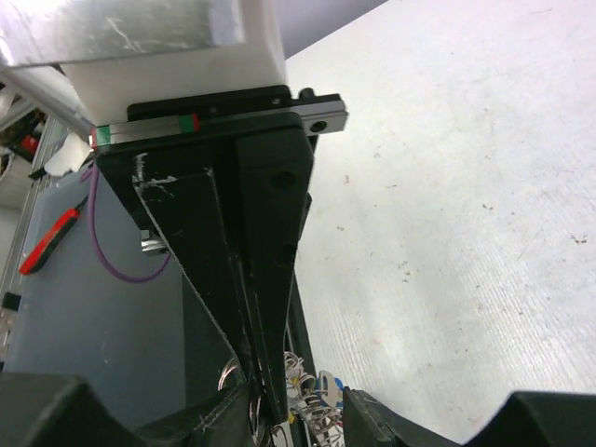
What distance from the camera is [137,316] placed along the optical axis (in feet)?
1.605

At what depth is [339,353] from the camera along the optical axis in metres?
0.353

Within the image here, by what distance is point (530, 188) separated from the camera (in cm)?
33.8

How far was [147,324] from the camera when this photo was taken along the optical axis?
1.558 ft

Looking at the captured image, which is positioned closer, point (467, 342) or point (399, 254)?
point (467, 342)

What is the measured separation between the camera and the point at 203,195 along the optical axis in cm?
10.4

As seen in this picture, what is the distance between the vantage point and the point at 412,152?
0.414m

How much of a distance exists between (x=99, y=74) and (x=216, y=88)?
0.093ft

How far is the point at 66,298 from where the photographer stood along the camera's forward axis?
576 millimetres

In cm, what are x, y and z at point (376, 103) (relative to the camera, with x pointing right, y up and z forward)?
(10.3, 15.2, 47.0)

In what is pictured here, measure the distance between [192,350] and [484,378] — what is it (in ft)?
0.998

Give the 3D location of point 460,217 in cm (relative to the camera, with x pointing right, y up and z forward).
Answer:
(16.0, 0.5, 35.6)

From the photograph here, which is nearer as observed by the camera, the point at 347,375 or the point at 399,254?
the point at 347,375

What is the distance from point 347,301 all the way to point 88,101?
320 millimetres

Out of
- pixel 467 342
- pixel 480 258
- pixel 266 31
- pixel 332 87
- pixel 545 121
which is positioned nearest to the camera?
pixel 266 31

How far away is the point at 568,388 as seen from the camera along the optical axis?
0.869 feet

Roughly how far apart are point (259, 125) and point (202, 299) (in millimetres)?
63

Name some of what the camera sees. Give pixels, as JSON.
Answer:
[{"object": "rim coils", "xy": [312, 396]}]
